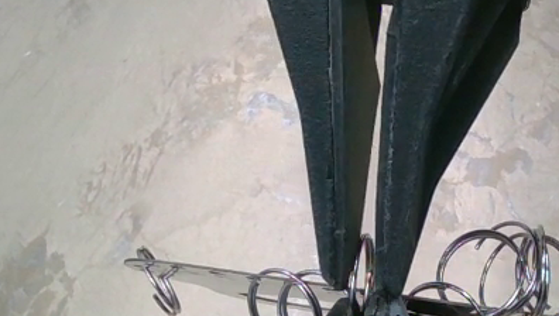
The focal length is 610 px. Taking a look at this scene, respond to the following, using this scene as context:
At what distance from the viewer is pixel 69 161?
0.57 metres

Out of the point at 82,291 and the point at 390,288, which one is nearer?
the point at 390,288

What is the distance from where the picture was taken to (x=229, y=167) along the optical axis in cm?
50.4

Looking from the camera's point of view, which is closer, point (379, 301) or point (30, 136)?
point (379, 301)

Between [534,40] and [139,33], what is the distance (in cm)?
37.9

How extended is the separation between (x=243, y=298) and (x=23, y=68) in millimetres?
376

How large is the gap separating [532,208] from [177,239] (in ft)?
0.87

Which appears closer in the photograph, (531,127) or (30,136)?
(531,127)

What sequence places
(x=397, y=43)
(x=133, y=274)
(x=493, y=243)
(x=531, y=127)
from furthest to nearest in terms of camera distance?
(x=133, y=274) > (x=531, y=127) > (x=493, y=243) > (x=397, y=43)

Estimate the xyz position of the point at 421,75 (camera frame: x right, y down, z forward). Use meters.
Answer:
(0.026, -0.015, 0.108)

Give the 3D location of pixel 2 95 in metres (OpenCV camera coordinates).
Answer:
(-0.262, -0.058, 0.658)

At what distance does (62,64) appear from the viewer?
0.65 metres

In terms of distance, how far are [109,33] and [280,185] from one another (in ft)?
0.93

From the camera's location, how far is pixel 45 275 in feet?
1.67

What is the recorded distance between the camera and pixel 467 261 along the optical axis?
38.5cm

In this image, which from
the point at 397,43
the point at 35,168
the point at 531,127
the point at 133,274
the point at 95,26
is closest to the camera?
the point at 397,43

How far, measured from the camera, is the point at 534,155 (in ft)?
1.35

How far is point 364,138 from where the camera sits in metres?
0.13

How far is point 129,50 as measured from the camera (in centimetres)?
63.0

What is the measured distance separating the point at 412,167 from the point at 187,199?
0.40 metres

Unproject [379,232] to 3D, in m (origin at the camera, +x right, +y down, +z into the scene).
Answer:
(0.021, 0.015, 0.123)

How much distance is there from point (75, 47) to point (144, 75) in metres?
0.10

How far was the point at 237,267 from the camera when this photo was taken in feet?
1.47
